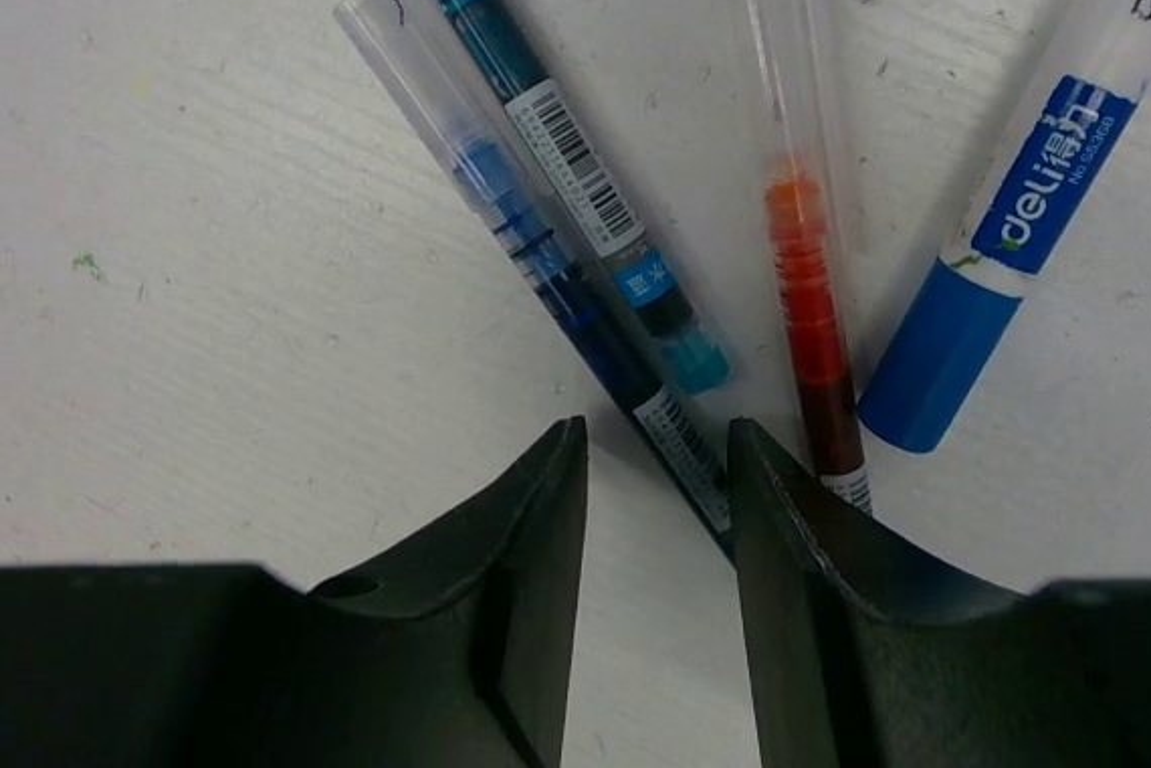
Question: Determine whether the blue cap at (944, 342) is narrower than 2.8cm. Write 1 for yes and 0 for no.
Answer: 1

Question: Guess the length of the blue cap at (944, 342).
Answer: 3.1cm, roughly.

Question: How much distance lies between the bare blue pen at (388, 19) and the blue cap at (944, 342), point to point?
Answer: 10.7cm or so.

